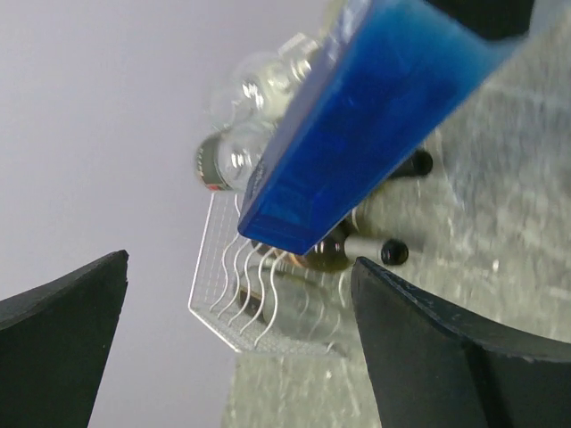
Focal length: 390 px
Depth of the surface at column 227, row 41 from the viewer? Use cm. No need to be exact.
67 cm

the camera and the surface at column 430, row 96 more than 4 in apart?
yep

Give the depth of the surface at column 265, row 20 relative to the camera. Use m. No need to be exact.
0.70 m

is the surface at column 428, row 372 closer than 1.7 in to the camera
nope

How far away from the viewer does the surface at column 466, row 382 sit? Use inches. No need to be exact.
3 in

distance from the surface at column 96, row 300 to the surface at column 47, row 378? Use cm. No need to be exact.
3 cm

